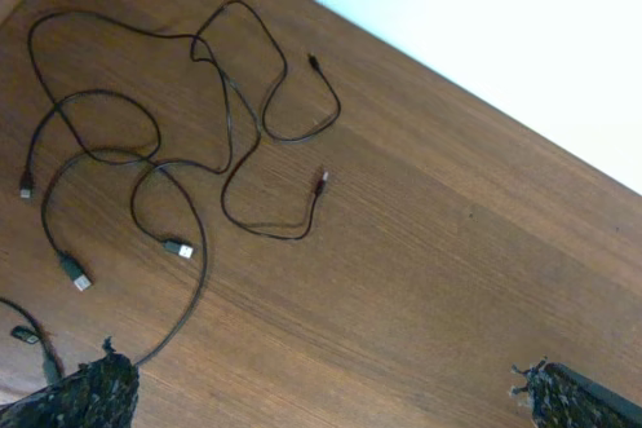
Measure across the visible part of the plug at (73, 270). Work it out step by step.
Physical size: about 4.7 cm
Edge pixels: (61, 254), (87, 288)
Size in pixels = sqrt((87 - 61)^2 + (288 - 254)^2) = 43 px
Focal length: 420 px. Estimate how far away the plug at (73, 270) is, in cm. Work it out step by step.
Depth = focal length * physical size / size in pixels = 420 * 4.7 / 43 = 45.9 cm
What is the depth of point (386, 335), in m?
0.51
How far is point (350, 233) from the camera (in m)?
0.53
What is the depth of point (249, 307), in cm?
48.7
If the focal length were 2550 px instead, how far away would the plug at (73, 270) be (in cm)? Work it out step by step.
Depth = focal length * physical size / size in pixels = 2550 * 4.7 / 43 = 278.7 cm
